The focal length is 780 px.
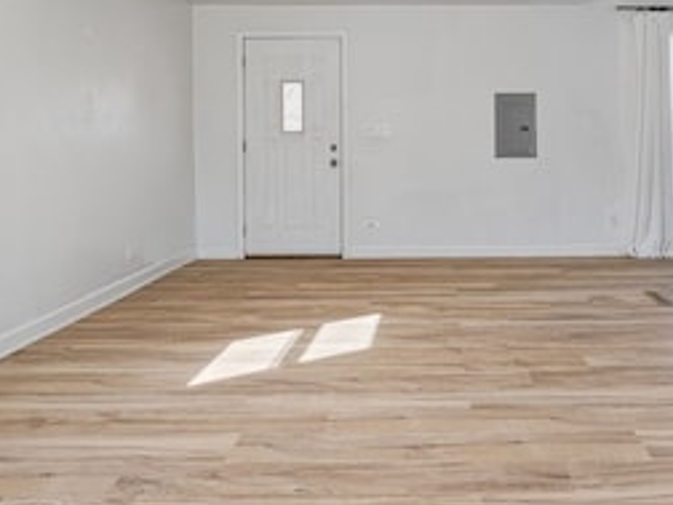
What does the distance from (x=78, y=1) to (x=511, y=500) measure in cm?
401

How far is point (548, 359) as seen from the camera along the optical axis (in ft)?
13.0

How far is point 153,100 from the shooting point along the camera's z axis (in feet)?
20.8

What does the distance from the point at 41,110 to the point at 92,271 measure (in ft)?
4.07

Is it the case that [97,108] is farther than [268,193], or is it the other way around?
[268,193]

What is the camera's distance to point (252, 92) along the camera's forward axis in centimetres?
731

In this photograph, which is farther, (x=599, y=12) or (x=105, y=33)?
(x=599, y=12)

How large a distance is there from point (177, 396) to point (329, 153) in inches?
159

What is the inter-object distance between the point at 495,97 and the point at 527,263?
1569 millimetres

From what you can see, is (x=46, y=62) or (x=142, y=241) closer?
(x=46, y=62)

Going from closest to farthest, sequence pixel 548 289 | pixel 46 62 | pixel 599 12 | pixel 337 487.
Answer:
pixel 337 487 < pixel 46 62 < pixel 548 289 < pixel 599 12

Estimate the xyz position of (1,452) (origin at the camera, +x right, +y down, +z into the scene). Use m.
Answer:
(-1.18, 0.69, 3.08)

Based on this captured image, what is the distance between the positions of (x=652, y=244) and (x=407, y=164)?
236 cm

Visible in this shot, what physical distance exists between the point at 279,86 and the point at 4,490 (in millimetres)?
5093

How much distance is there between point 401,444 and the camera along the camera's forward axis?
9.74 ft

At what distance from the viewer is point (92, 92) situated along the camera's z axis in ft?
17.1

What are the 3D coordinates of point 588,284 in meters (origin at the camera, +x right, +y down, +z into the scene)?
(1.93, 0.23, 5.80)

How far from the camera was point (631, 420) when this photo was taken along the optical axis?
308cm

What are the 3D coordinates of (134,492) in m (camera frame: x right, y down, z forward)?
(-0.62, 0.74, 2.70)

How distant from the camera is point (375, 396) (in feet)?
11.5

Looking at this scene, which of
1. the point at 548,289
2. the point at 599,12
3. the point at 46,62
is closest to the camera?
the point at 46,62

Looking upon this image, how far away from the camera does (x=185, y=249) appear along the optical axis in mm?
7298

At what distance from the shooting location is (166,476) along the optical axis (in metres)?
2.81
